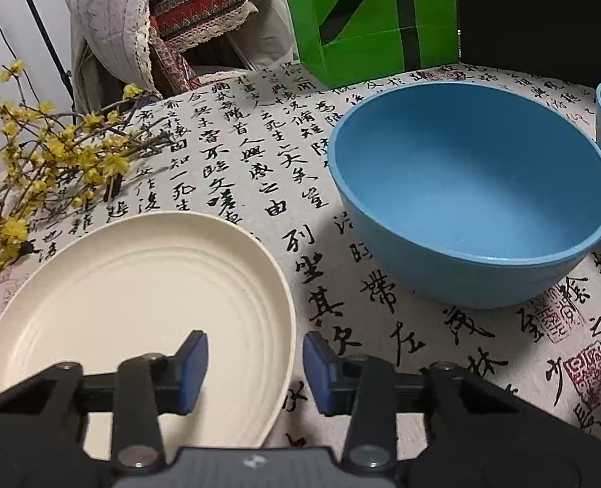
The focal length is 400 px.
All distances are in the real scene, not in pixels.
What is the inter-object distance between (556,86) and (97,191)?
0.506 meters

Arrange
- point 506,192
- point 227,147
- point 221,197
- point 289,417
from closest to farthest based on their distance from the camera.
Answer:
point 289,417, point 506,192, point 221,197, point 227,147

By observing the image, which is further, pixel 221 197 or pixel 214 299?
pixel 221 197

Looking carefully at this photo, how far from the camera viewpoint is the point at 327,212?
0.269 m

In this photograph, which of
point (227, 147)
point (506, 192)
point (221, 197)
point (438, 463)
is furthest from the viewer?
point (227, 147)

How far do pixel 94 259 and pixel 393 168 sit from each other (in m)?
0.210

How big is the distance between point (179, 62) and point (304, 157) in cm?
52.0

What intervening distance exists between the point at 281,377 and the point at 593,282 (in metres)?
0.195

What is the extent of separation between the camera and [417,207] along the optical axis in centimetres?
24.5

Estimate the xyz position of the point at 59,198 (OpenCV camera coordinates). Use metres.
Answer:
(-0.242, -0.047, 0.345)

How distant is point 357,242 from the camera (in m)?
0.245

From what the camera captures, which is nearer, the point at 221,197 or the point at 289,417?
the point at 289,417

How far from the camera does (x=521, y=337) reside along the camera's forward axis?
0.596 ft

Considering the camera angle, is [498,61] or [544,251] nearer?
[544,251]

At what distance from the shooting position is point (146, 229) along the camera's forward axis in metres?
0.252

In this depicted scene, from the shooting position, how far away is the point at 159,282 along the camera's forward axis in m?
0.244

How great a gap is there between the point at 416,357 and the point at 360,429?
0.133m

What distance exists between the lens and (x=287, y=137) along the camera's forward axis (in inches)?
13.55

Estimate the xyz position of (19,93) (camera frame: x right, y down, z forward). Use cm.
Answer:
(-115.4, -64.4, 126.0)

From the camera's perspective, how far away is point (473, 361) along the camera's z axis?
0.178 m

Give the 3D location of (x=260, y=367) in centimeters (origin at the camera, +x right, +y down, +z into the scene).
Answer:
(-2.0, 6.3, 19.4)

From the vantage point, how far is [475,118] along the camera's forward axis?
0.748 feet

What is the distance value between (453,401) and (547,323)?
150 millimetres
